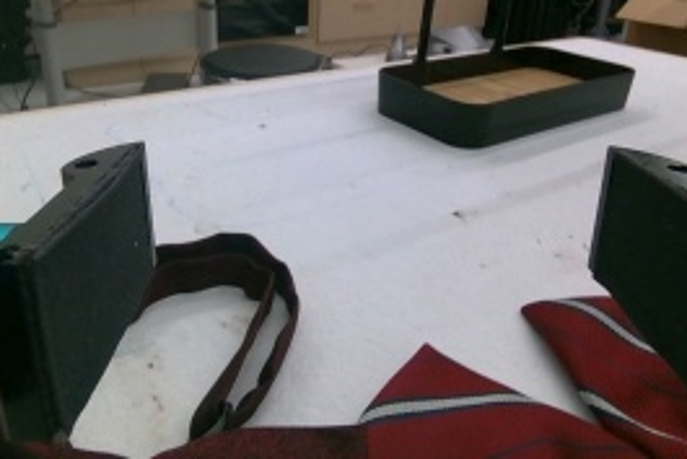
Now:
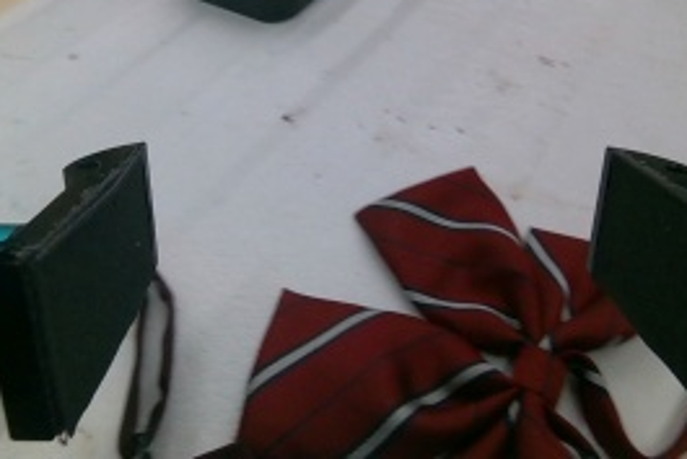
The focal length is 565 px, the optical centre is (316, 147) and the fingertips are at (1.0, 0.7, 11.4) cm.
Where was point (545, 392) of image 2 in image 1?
out of view
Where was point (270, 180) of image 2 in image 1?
[429, 255]
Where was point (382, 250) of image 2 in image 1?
[555, 345]
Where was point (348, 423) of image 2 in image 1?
out of view
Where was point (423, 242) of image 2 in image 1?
[612, 351]
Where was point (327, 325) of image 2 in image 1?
[468, 392]
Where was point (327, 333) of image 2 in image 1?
[466, 399]
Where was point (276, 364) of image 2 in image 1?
[398, 405]
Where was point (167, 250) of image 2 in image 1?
[305, 279]
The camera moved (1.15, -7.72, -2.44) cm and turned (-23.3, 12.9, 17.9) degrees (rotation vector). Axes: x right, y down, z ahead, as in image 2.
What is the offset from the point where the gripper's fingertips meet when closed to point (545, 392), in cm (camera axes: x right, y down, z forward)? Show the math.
Same point in image 1: out of view, so can't triangulate
Depth ~ 17.6 cm
Right of the camera = (x - centre x) * depth / focal length = (545 - 316) * 17.6 / 565 = 7.1 cm
Down from the camera = (y - centre y) * depth / focal length = (392 - 147) * 17.6 / 565 = 7.6 cm
From the fingertips = (right, down, depth) - fingertips = (7.1, 7.6, 17.6) - (1.0, 0.7, 11.4) = (6.1, 6.9, 6.2) cm
Between the fingers? no
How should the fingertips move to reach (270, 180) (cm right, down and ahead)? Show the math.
Same point in image 1: (429, 255)
Lens distortion: small
Without the rotation = (429, 255) rotated by (23.3, -12.9, -17.9) degrees = (293, 5)
Disparity in y = 5 - 180 = -175 px
Pixels from centre = 5 - 147 = -142 px
Depth = (focal length * move down - pixels from centre * move ahead) / disparity = (565 * (-7.72) - (-142) * (-2.44)) / (-175) = (-4361.8 - 346.48) / (-175) = -4708.28 / (-175) = 26.9 cm
Right of the camera = (x - centre x) * depth / focal length = (270 - 316) * 26.9 / 565 = -2.2 cm
Down from the camera = (y - centre y) * depth / focal length = (180 - 147) * 26.9 / 565 = 1.6 cm
From the fingertips = (right, down, depth) - fingertips = (-2.2, 1.6, 26.9) - (1.0, 0.7, 11.4) = (-3.2, 0.9, 15.5) cm
Between the fingers? no
